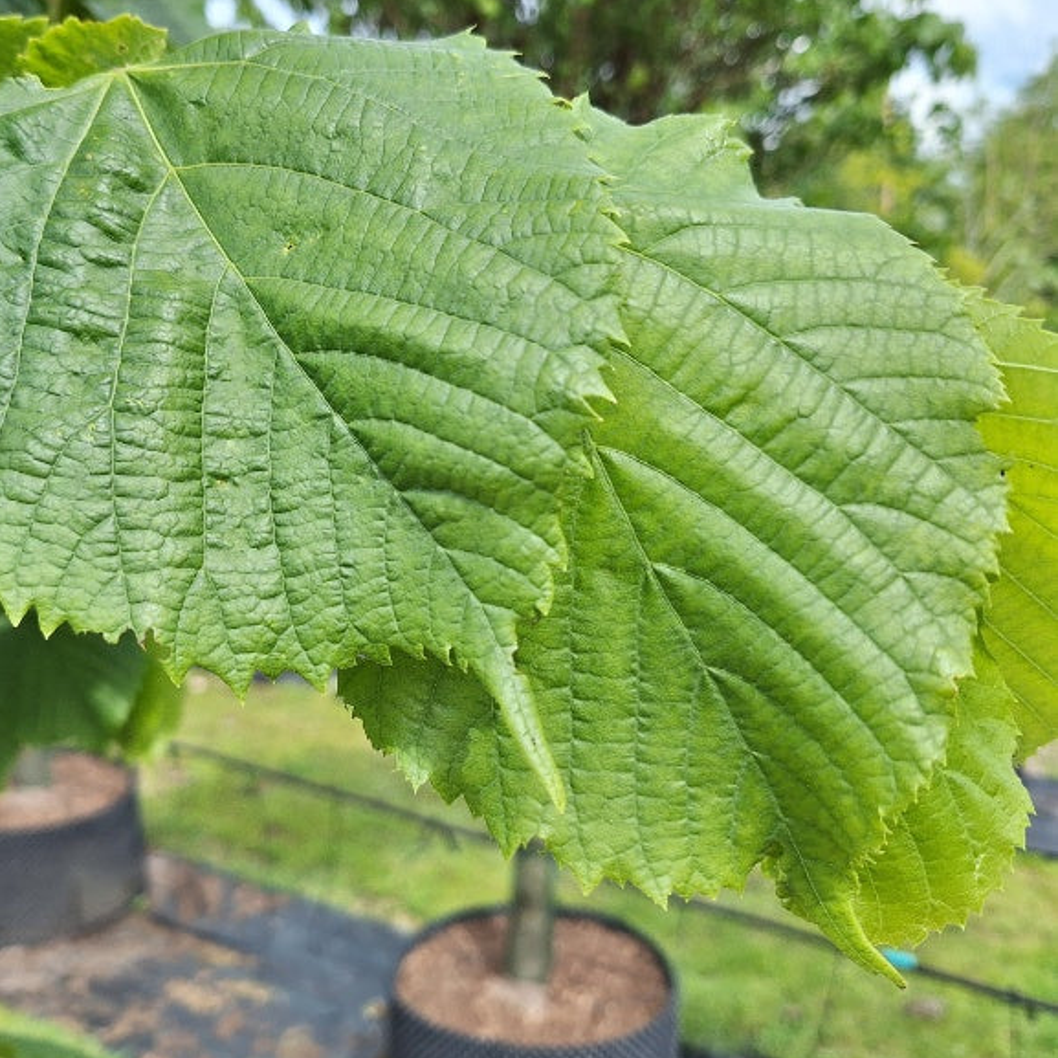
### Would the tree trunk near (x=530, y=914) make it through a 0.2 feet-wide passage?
no

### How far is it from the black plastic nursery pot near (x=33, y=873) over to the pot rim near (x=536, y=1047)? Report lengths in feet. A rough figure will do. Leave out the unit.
4

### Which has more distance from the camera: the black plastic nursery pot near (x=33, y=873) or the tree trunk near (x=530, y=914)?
black plastic nursery pot

